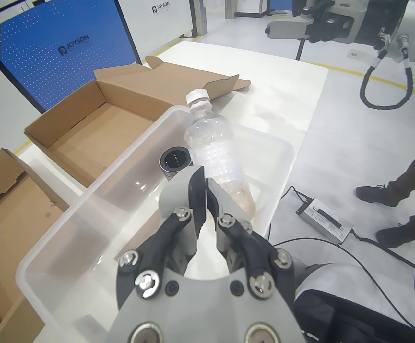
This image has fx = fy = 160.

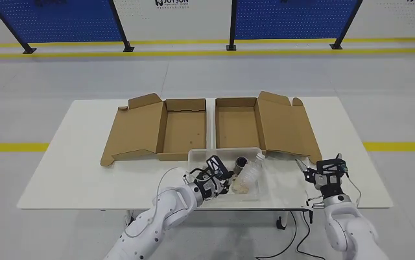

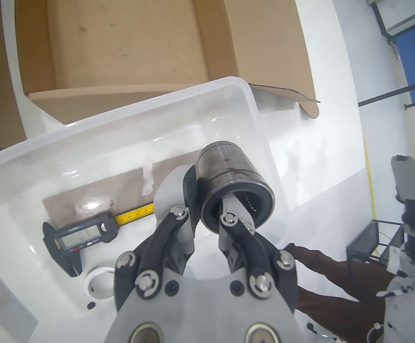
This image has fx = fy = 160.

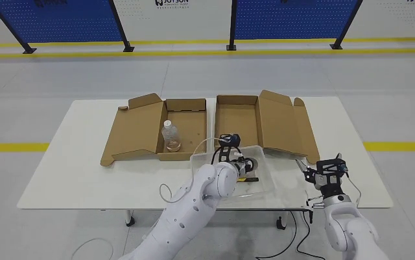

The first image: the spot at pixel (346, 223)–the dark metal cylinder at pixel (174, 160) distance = 105.1 cm.
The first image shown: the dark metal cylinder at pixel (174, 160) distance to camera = 24.6 cm.
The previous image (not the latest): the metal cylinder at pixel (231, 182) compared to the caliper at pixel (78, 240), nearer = The metal cylinder.
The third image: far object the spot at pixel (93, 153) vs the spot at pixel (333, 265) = The spot at pixel (333, 265).
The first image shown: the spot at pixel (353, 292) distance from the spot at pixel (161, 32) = 340.2 cm.
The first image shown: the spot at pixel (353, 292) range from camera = 47.2 cm.
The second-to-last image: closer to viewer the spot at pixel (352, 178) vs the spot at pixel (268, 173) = The spot at pixel (268, 173).
